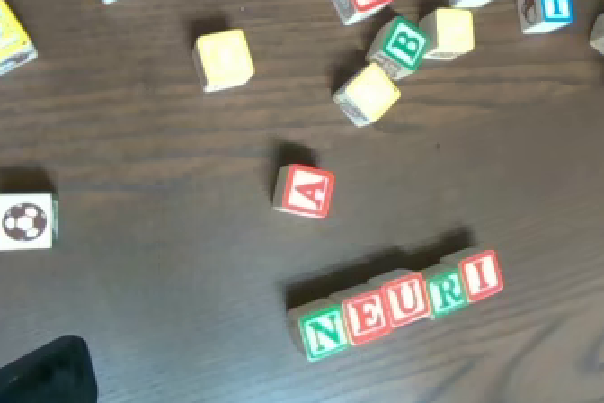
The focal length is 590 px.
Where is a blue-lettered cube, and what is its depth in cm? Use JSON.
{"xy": [545, 8], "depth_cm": 46.0}
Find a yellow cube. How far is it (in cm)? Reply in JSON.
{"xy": [222, 58], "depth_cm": 36.4}
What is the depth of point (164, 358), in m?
0.37
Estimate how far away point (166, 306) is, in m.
0.37
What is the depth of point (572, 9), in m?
0.51
